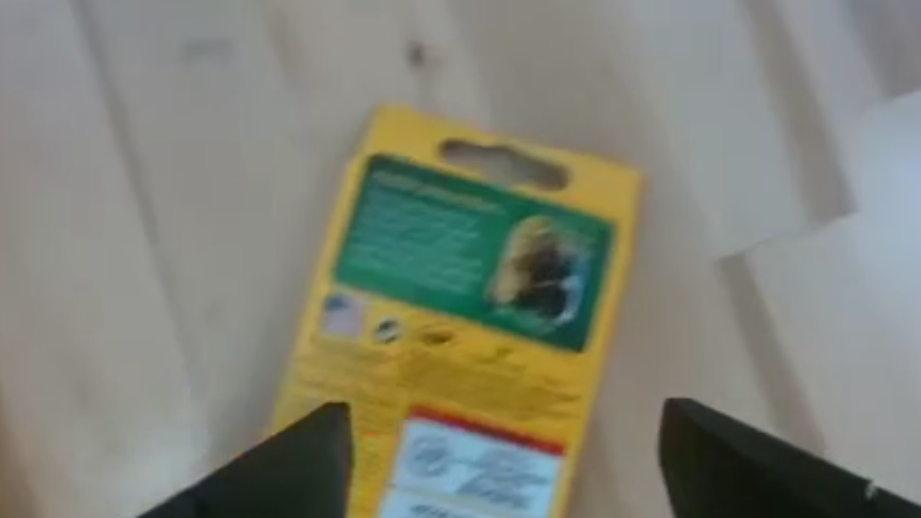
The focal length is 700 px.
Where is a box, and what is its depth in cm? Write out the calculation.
Position in the image: (459, 356)
Edges: (299, 329), (592, 403)
Span in the image = sqrt((592 - 299)^2 + (403 - 329)^2) = 302 px
Real span ≈ 7.0 cm
Distance from the camera = focal length * real span / span in the image = 700 * 7.0 / 302 = 16.2 cm
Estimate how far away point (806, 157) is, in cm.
18.5
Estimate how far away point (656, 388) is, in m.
0.177
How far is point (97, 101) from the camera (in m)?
0.169
